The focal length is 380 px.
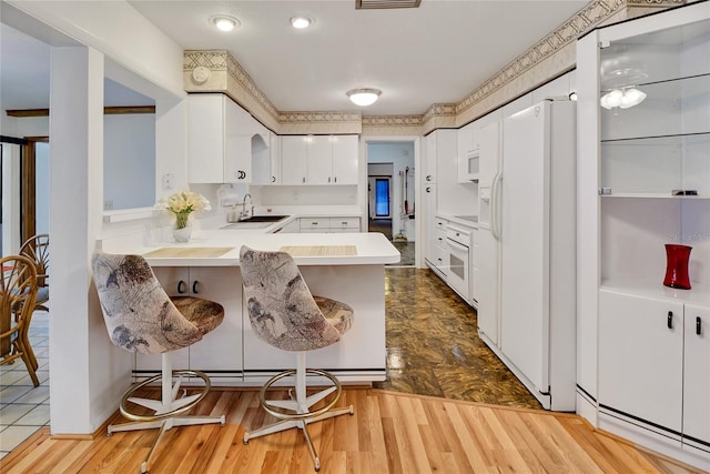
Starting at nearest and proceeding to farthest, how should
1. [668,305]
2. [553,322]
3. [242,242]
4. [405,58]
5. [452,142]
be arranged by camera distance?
[668,305], [553,322], [242,242], [405,58], [452,142]

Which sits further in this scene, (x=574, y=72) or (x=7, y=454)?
(x=574, y=72)

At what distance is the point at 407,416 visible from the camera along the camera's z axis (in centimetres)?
204

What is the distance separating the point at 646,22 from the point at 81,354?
10.4ft

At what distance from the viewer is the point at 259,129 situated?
4.42 meters

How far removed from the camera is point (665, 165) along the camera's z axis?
1.97 m

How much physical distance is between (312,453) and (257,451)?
283mm

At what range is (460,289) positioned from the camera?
4203 millimetres

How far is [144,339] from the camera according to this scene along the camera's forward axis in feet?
5.49

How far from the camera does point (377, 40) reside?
299 cm

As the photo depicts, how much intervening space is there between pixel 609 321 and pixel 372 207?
10.7m

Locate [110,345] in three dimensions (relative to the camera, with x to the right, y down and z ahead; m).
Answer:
(-1.35, 0.60, 2.10)

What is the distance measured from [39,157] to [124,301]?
4889 mm

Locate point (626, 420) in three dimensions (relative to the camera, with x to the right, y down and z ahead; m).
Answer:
(1.31, 0.88, 1.84)

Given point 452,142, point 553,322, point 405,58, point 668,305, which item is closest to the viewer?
point 668,305

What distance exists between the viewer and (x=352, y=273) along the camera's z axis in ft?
7.36

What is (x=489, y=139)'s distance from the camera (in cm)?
284

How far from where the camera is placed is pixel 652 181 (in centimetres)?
199

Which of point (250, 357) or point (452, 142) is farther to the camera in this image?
point (452, 142)

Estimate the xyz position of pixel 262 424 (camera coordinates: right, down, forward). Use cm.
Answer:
(-48, 97, 198)

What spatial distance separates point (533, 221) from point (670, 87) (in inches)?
36.4

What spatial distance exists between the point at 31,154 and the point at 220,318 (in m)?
4.79

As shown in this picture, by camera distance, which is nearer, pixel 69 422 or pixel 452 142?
pixel 69 422
